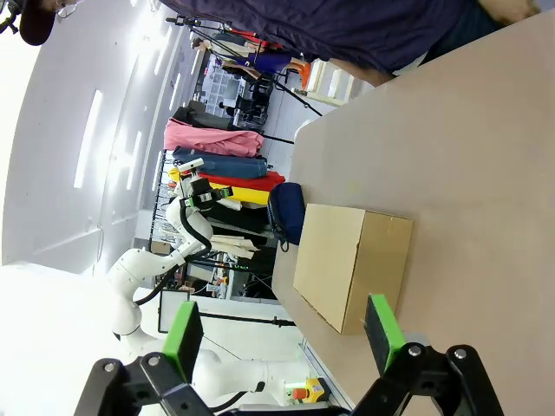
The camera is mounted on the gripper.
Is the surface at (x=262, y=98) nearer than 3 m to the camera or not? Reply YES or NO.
NO
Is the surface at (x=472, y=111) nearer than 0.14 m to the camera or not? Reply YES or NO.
NO
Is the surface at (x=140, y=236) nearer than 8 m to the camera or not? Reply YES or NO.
YES
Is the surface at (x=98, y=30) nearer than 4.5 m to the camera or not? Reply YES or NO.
YES
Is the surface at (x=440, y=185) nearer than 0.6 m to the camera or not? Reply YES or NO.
YES
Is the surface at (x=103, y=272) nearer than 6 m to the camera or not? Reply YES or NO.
YES
